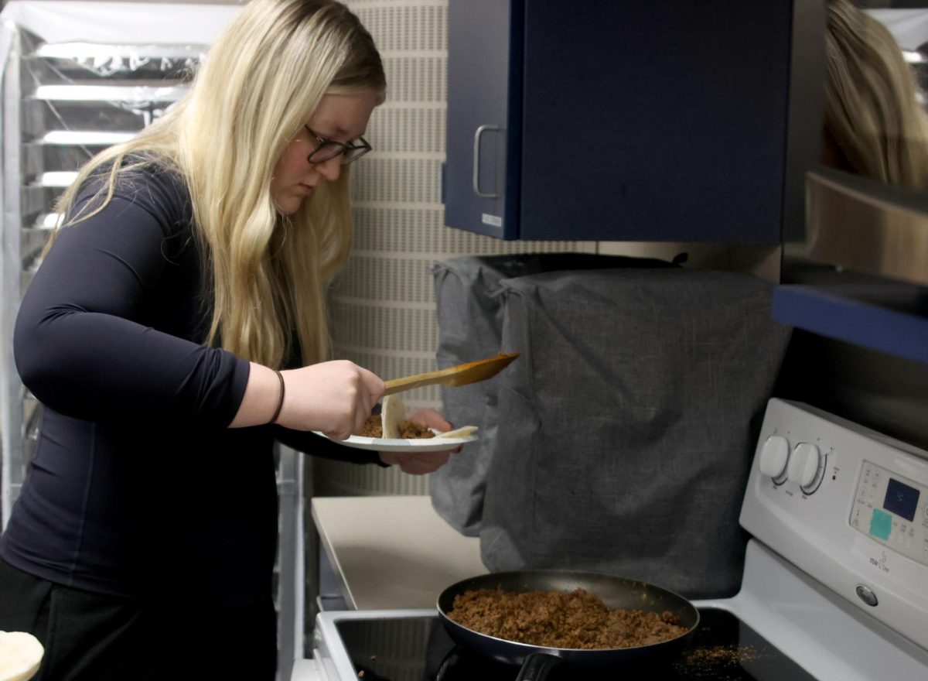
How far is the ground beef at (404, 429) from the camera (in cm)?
148.5
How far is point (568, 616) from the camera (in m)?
1.153
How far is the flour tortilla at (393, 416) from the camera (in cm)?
144.2
